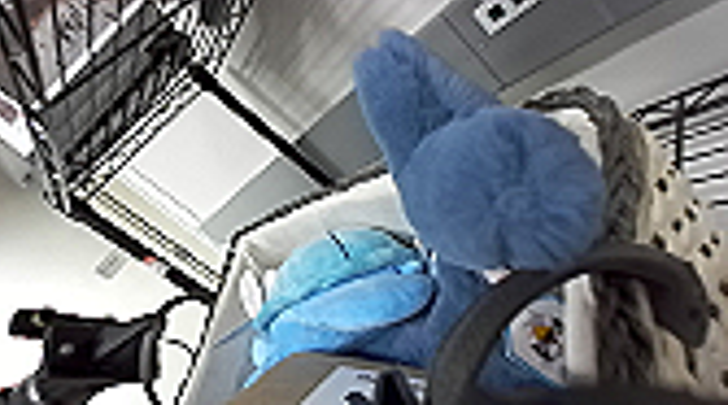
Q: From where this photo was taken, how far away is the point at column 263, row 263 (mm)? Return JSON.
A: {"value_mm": 394}
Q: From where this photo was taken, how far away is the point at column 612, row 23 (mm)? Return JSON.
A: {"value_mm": 341}
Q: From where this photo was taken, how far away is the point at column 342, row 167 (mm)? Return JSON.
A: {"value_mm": 809}
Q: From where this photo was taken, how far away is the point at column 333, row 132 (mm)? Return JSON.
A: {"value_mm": 746}
